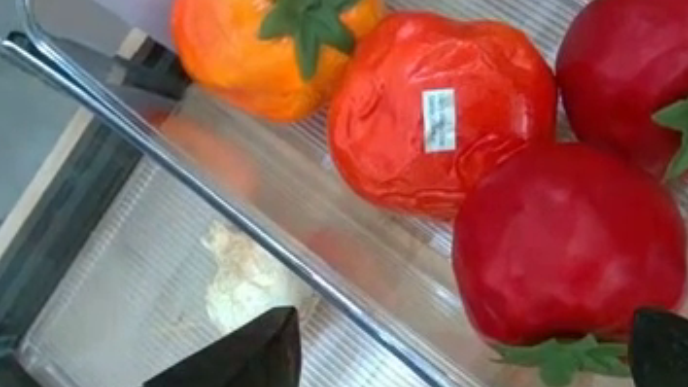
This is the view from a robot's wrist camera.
> Which side of the orange pepper seen at (276,8), right or left in the image, would need padding to protect it from a sideways knock against the red tomato seen at (446,96)?
right
> If someone looked at this image through the back of the sheet, on which side of the red tomato seen at (446,96) would they see the orange pepper seen at (276,8), left or right?
right
